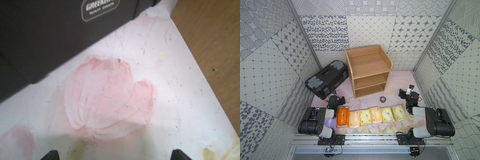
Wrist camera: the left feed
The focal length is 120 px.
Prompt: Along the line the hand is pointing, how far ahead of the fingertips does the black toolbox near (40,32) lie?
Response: 1.9 inches

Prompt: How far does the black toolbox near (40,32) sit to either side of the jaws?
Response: Left by 2.5 inches

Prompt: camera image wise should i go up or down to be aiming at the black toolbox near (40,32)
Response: Up

